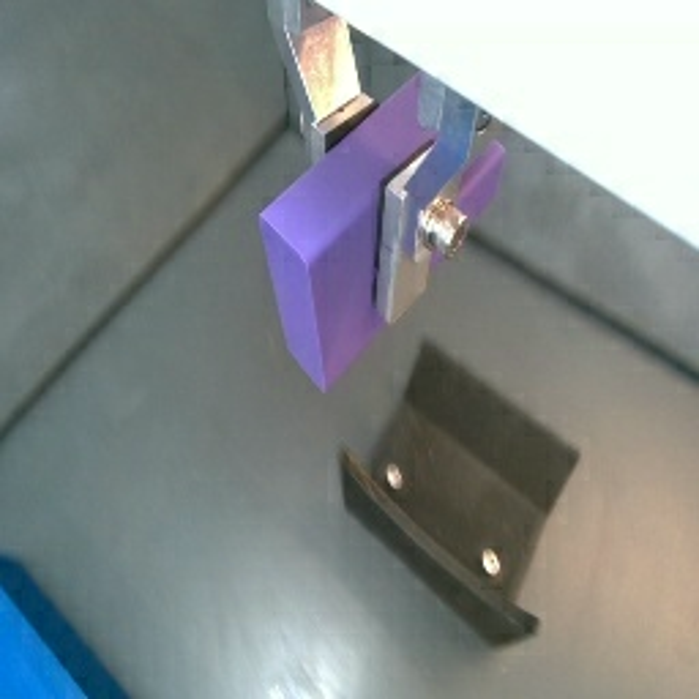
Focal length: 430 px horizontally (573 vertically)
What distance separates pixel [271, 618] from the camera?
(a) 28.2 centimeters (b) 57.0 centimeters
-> (a)
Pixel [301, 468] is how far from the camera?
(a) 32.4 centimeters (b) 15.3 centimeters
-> (a)
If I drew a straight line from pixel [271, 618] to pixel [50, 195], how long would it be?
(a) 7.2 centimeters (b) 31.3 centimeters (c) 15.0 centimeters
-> (b)
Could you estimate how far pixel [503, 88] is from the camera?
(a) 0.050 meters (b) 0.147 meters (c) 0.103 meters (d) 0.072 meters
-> (d)
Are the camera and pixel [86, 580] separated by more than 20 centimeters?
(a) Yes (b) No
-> (a)
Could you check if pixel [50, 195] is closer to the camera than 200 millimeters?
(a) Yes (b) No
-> (b)
